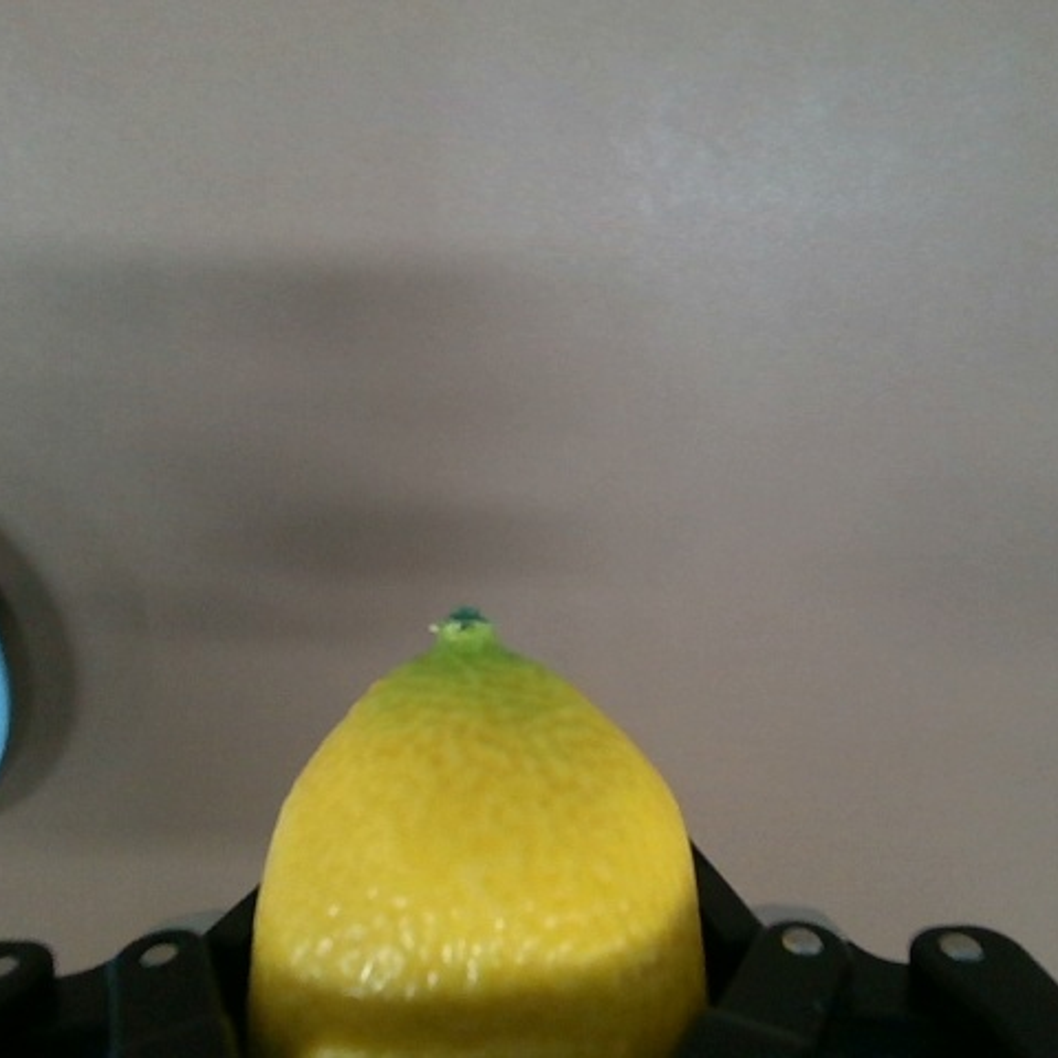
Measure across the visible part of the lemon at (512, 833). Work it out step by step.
Actual size ≈ 5.5 cm
Opposite edges: (274, 833), (686, 833)
Apparent size = 686 − 274 = 412 px
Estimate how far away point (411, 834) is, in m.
0.099
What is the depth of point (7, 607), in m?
0.387
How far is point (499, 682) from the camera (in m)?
0.120
